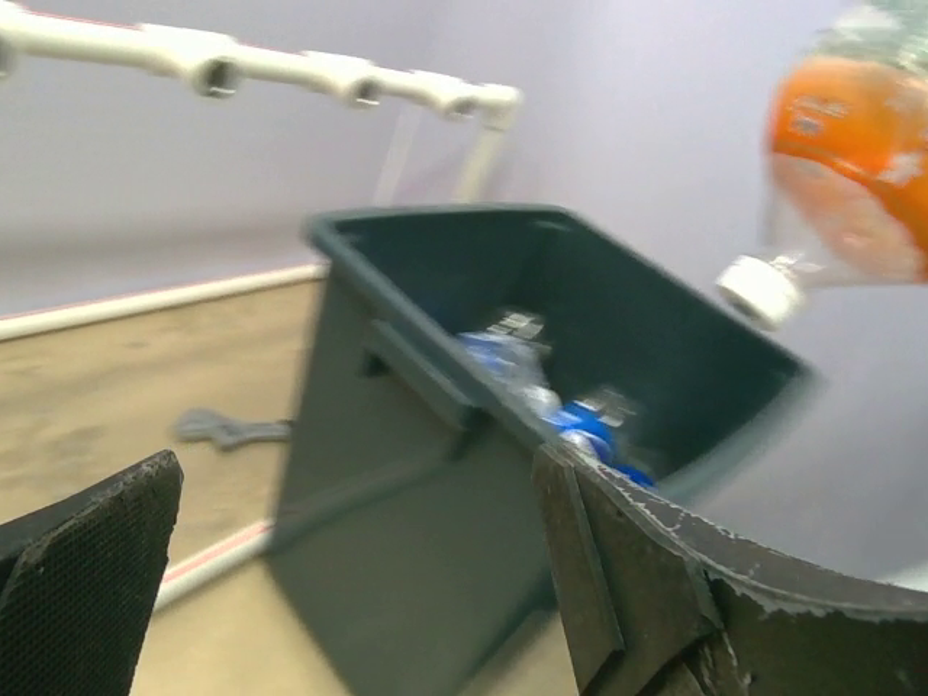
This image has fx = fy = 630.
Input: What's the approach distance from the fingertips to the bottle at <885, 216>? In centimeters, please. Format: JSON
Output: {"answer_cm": 11.6}
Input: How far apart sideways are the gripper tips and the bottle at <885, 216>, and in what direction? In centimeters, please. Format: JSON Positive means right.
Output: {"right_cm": 19.3}
